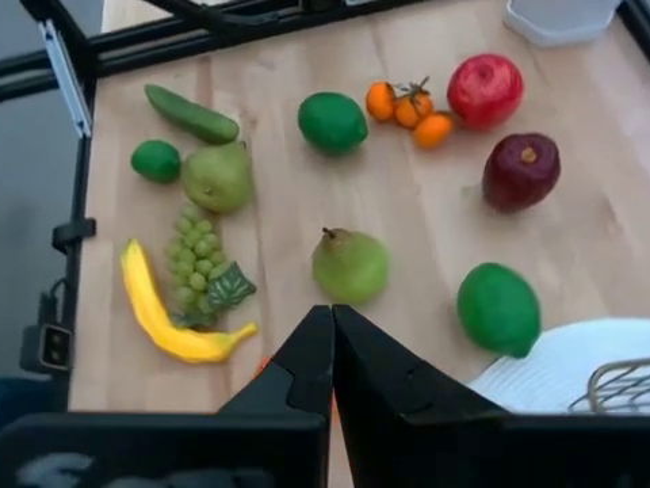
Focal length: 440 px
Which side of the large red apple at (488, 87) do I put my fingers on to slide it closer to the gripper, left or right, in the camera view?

Right.

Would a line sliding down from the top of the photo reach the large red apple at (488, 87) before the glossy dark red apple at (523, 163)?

Yes.

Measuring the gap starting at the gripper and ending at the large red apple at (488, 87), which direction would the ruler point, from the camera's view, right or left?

Right.

